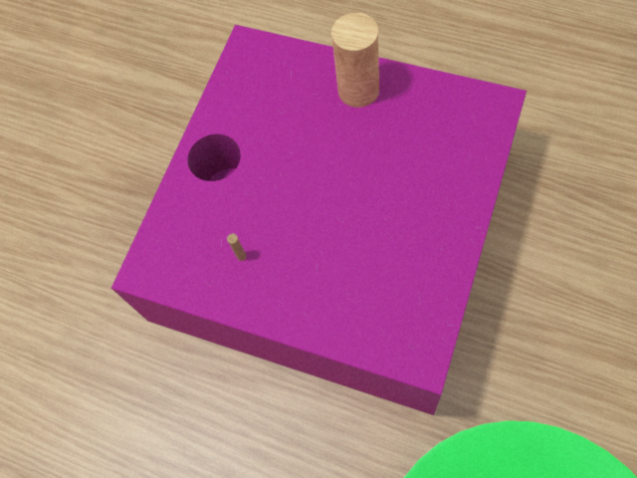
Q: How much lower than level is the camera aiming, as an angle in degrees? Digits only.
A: 67
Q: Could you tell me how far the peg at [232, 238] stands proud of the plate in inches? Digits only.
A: 1
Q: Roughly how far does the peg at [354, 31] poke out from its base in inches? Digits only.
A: 2
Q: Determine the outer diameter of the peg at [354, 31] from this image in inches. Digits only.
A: 1
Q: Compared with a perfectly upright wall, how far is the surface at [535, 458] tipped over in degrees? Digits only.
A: 68
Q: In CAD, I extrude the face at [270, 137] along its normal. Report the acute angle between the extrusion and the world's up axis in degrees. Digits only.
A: 0
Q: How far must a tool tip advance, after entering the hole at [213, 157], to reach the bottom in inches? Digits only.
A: 2
